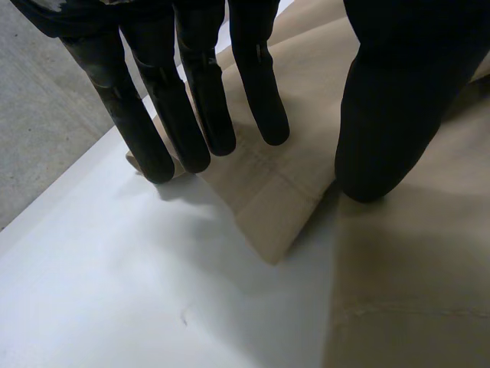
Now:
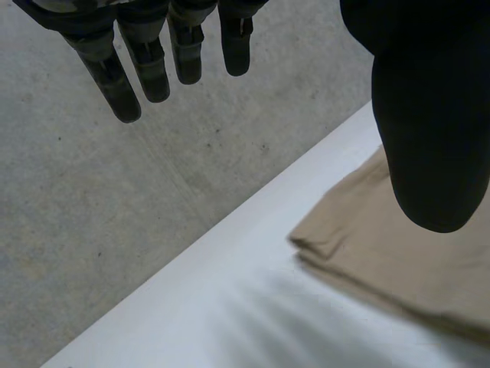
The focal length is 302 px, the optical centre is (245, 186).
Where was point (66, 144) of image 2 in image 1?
out of view
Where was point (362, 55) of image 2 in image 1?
out of view
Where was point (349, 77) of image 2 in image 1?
out of view
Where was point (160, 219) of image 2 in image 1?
[31, 131]
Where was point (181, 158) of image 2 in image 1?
[43, 53]
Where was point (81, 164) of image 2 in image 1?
out of view
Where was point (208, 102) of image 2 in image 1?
out of view
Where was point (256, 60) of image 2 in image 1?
out of view
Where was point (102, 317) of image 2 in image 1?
out of view
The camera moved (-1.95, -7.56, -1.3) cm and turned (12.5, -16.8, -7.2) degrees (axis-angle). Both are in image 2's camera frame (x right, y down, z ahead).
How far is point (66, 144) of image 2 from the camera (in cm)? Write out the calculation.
Same point in image 1: out of view, so can't triangulate
Depth by eye ≈ 55.8 cm
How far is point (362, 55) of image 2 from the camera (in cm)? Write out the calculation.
Same point in image 1: out of view, so can't triangulate
Depth by eye ≈ 85.2 cm
